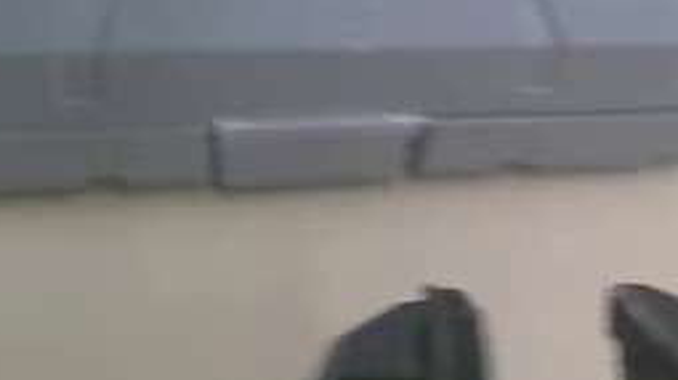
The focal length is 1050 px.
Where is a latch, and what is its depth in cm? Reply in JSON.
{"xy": [320, 147], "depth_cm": 18.8}
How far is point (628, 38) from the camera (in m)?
0.188
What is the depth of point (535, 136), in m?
0.197
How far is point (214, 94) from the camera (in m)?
0.176
